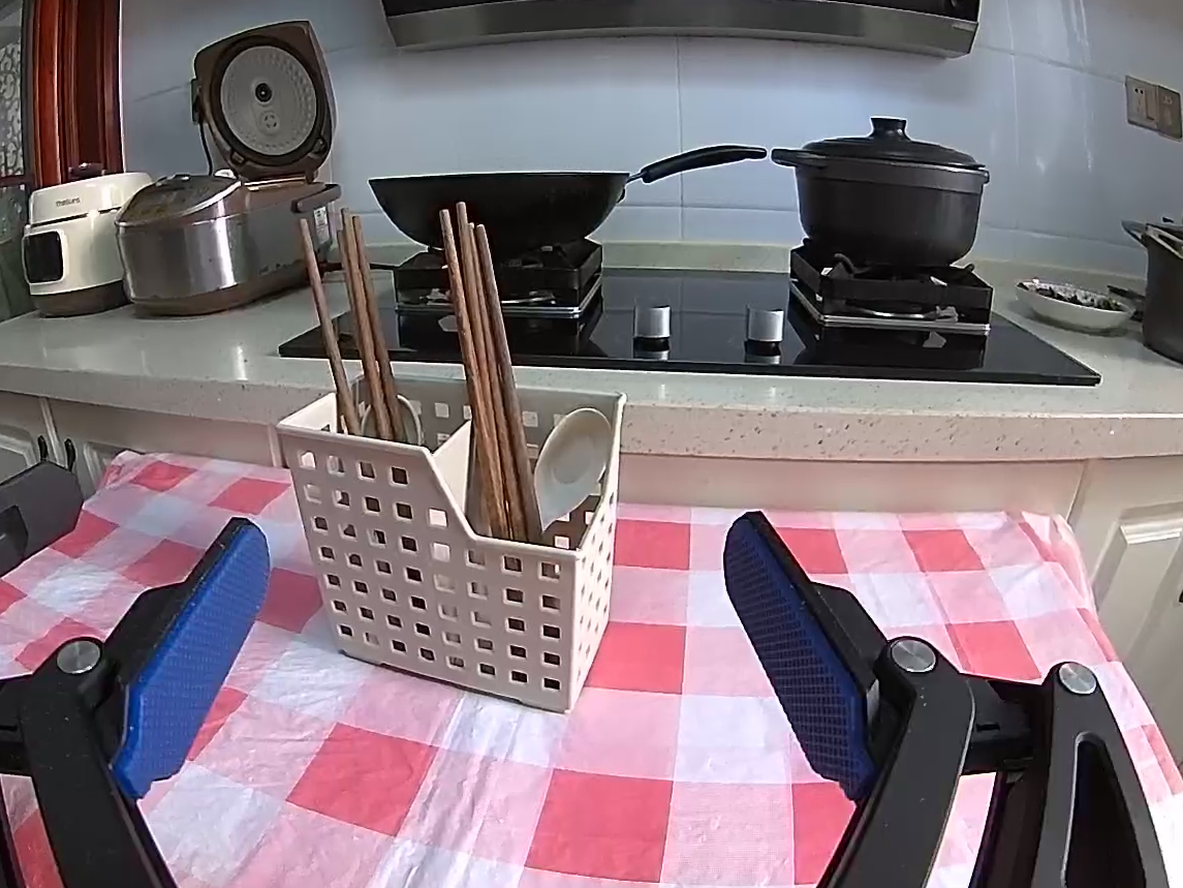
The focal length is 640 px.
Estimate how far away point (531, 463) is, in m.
0.334
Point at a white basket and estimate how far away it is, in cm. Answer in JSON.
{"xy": [422, 594], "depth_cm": 29.4}
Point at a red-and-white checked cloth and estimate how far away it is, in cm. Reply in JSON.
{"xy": [376, 841], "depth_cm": 21.5}
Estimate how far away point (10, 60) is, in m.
1.011
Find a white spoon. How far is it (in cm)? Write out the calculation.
Location: (577, 450)
Edge pixels: (540, 518), (600, 413)
Size in the image = sqrt((600 - 540)^2 + (518 - 413)^2) = 121 px
Real size ≈ 6.3 cm
Depth = focal length * real size / size in the image = 640 * 6.3 / 121 = 33.3 cm
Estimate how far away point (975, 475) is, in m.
0.398
